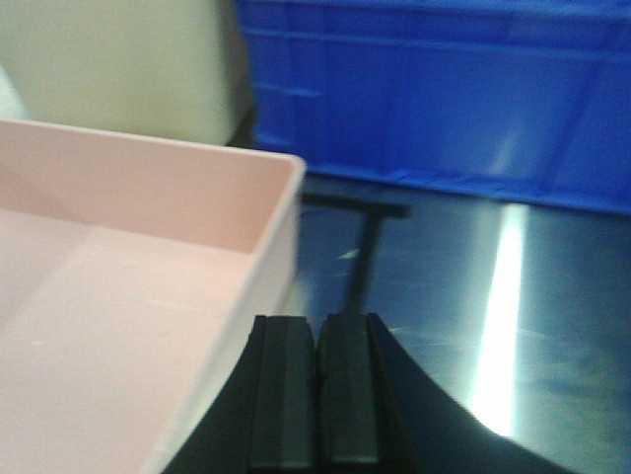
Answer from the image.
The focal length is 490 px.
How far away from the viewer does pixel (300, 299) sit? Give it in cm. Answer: Approximately 36.1 cm.
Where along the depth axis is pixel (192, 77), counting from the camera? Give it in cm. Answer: Approximately 41.4 cm.
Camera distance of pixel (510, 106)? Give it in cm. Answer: Approximately 36.0 cm.
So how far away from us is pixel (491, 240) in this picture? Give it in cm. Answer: Approximately 39.6 cm.
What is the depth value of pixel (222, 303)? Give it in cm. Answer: Approximately 35.2 cm.
